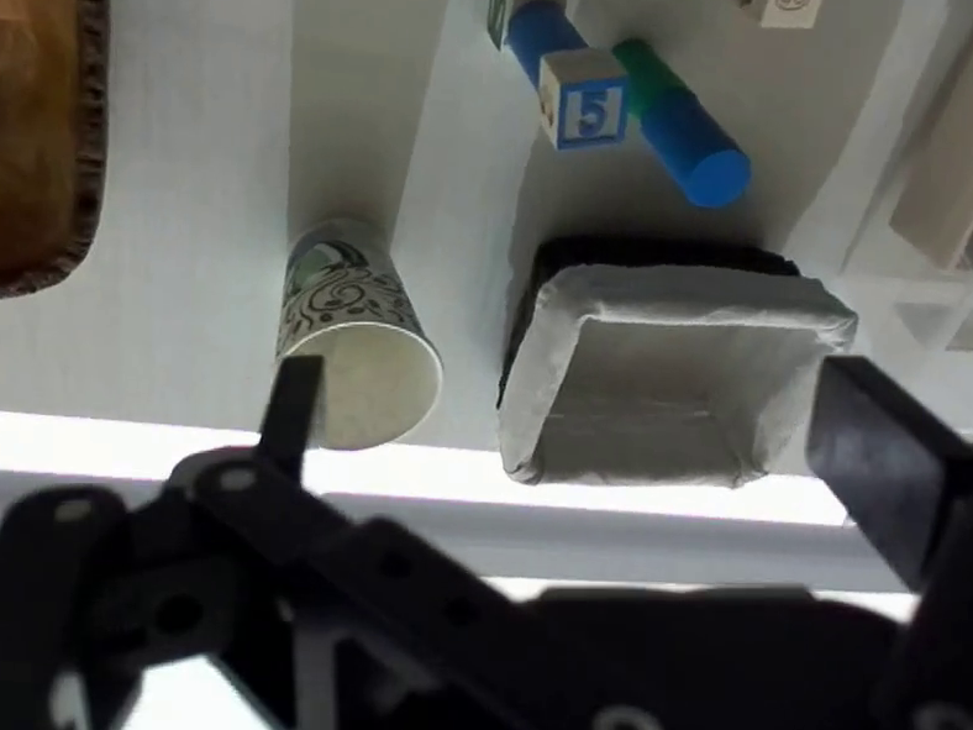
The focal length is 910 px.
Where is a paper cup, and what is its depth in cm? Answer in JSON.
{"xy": [347, 321], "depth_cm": 42.4}
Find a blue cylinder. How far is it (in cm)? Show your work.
Position in the image: (545, 33)
Endpoints: (515, 56), (568, 20)
Span in pixels = sqrt((568 - 515)^2 + (56 - 20)^2) = 64 px
Actual span: about 2.8 cm
Distance = focal length * actual span / span in pixels = 910 * 2.8 / 64 = 39.8 cm
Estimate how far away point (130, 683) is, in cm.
11.2
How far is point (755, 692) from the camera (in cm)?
8.3
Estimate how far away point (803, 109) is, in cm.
51.6
